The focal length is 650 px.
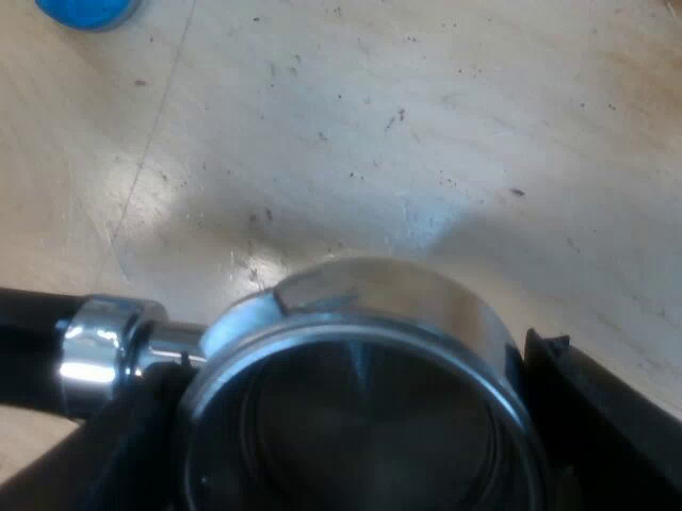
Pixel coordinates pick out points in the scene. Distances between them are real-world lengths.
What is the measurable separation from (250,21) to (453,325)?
0.191 metres

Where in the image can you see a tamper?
(87,11)

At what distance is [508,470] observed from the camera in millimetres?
111

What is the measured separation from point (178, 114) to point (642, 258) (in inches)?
7.37

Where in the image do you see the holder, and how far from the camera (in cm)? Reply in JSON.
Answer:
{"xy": [373, 298], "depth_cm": 10.8}

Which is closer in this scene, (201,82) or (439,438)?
(439,438)

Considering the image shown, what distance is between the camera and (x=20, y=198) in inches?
11.53

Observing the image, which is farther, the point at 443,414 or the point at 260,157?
the point at 260,157

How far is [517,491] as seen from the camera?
108mm

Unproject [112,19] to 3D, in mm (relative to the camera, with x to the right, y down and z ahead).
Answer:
(-96, -100, 265)

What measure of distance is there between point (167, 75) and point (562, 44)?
0.505 feet

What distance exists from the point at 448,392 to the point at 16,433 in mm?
259

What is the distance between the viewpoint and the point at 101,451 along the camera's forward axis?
8.2cm

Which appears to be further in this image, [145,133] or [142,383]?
[145,133]

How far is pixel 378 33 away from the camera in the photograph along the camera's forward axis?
0.245 m

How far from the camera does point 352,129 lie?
25.1 cm

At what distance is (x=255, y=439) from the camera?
124mm

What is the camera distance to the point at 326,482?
0.407ft

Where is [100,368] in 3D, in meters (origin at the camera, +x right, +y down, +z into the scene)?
(-0.047, 0.019, 0.124)
